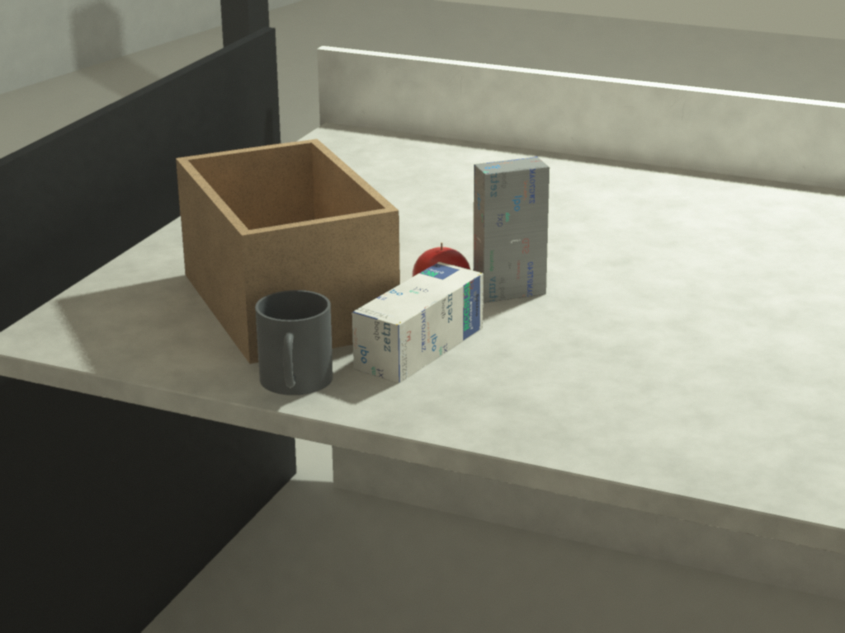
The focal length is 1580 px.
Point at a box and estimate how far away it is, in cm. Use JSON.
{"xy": [511, 227], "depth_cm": 205.4}
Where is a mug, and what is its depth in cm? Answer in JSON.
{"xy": [295, 343], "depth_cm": 182.7}
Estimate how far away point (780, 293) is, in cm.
210.8
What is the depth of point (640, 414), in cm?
180.5
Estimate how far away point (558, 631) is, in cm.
268.0
